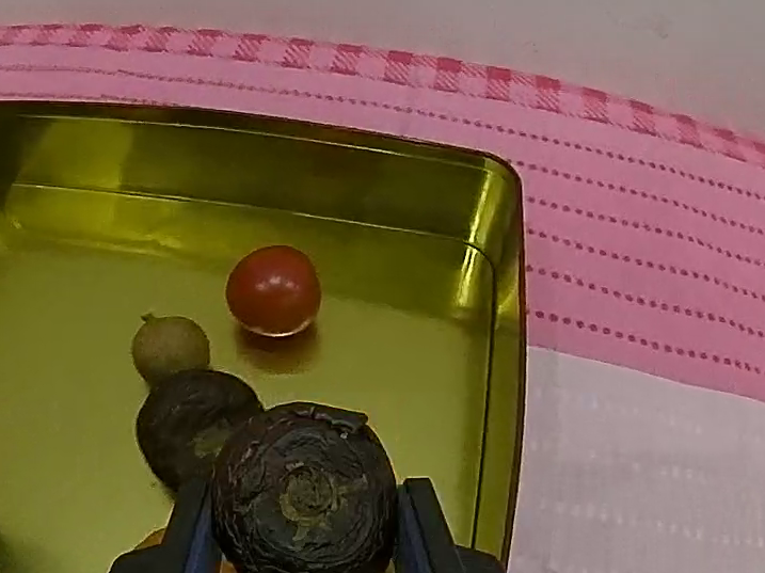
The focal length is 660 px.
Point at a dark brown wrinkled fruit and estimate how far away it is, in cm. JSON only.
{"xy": [306, 489], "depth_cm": 11.0}
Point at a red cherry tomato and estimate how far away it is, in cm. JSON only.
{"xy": [270, 286], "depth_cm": 21.1}
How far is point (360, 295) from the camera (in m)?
0.239
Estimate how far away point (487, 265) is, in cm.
24.0
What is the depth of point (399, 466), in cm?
20.3
